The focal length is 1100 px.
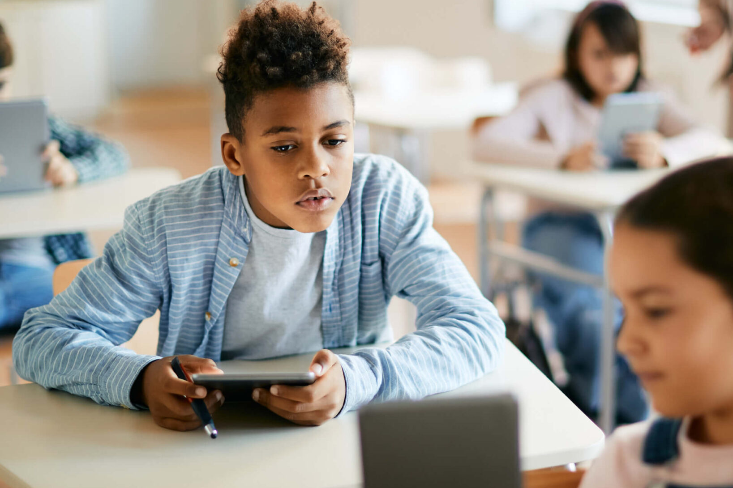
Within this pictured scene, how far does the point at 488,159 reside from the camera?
3.02m

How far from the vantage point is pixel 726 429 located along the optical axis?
2.86ft

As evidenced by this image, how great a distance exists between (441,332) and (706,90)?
316 cm

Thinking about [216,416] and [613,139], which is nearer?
[216,416]

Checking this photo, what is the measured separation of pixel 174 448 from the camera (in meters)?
1.24

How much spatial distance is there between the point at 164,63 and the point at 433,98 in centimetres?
504

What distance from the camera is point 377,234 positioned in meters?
1.55

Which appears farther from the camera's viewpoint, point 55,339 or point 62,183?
point 62,183

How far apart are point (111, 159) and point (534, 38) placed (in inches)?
126

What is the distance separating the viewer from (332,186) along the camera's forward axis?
1451 mm

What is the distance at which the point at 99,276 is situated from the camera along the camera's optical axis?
1471mm

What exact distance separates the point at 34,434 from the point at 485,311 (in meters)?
0.58

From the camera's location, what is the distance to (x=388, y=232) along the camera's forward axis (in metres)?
1.56

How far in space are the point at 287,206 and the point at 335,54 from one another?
21 centimetres

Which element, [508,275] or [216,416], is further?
[508,275]

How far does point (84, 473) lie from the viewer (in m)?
1.18

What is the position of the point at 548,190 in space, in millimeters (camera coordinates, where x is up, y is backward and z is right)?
(130, -2661, 443)

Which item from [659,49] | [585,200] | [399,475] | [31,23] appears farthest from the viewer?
[31,23]

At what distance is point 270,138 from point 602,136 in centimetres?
156

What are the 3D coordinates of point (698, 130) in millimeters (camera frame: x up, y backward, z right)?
(310, -2956, 904)

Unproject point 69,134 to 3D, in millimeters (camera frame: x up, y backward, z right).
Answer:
(258, -2676, -701)

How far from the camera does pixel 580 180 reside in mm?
2737

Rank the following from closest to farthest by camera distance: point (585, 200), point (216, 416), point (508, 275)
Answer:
point (216, 416) → point (585, 200) → point (508, 275)
